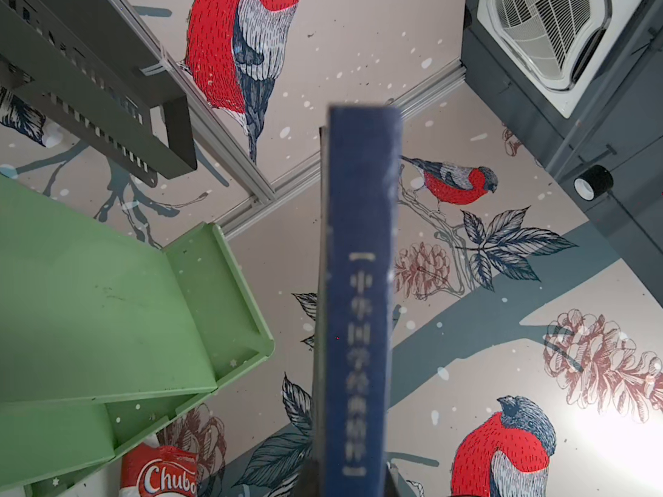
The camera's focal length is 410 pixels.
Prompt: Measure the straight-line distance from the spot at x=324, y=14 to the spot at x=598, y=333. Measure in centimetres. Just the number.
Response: 70.6

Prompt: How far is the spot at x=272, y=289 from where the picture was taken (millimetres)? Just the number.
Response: 903

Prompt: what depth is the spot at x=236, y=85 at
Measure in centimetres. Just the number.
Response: 67.4

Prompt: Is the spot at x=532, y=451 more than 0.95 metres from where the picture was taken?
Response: nope

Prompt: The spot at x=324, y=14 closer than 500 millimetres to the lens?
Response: nope

